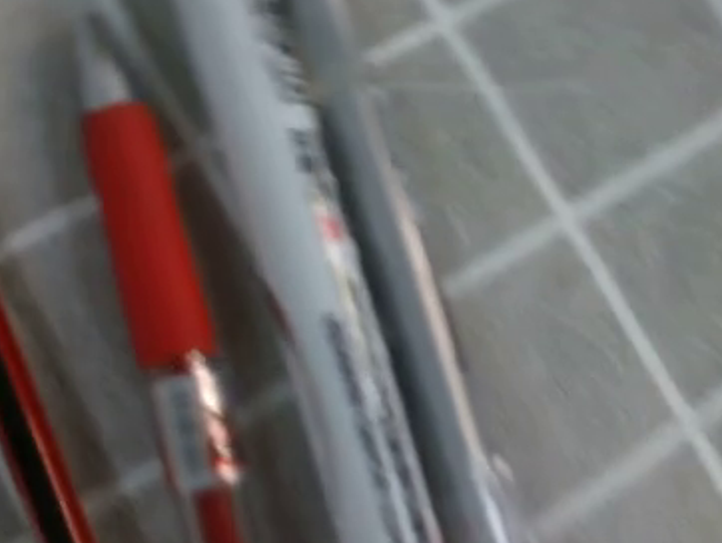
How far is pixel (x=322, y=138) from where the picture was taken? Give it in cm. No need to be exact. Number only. 20
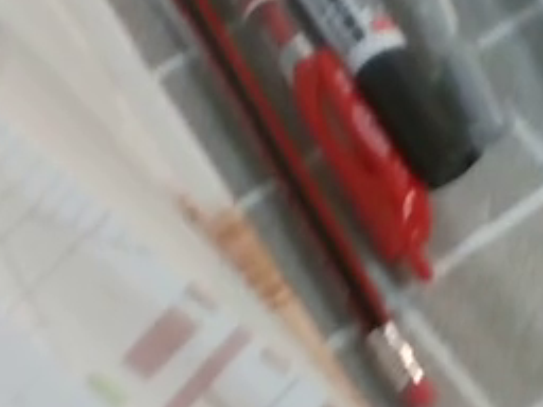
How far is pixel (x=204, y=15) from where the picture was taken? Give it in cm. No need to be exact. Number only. 31
